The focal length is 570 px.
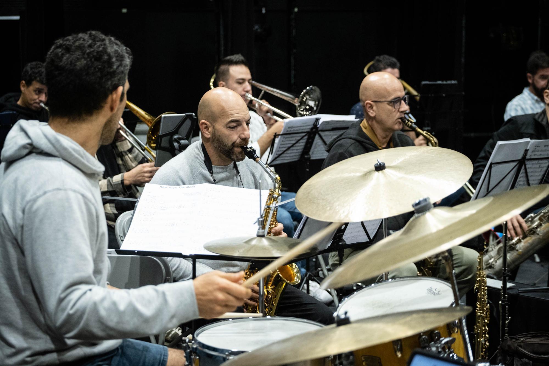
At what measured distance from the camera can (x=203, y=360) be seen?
5.89ft

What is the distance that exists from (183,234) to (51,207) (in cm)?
89

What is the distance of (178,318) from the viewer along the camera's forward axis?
155cm

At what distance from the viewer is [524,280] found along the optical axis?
4957 millimetres

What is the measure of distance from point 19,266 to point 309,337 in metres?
0.80

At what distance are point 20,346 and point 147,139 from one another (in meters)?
3.10

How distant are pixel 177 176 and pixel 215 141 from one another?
33cm

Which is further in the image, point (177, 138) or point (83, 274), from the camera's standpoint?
point (177, 138)

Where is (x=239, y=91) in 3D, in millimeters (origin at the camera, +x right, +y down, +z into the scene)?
(-321, -843, 5273)

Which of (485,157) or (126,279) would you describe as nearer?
(126,279)

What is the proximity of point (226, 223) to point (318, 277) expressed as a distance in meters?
2.50

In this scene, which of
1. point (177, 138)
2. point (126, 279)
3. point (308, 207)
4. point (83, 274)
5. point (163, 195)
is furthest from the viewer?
point (177, 138)

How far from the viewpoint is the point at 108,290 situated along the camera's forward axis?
1.49 metres

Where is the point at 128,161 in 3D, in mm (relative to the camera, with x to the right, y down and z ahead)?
(-1127, -164, 4449)

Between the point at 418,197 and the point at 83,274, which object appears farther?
the point at 418,197

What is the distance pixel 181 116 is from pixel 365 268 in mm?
2784

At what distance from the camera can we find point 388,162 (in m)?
2.39

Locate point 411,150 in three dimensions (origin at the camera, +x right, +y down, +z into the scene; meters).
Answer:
(0.59, -0.14, 2.46)

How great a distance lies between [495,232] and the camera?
3936mm

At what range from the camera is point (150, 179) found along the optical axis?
3947 mm

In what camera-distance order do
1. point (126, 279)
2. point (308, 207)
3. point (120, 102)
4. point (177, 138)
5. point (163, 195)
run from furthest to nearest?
point (177, 138) → point (126, 279) → point (163, 195) → point (308, 207) → point (120, 102)

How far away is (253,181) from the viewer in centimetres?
333

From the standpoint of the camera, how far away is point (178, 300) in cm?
155
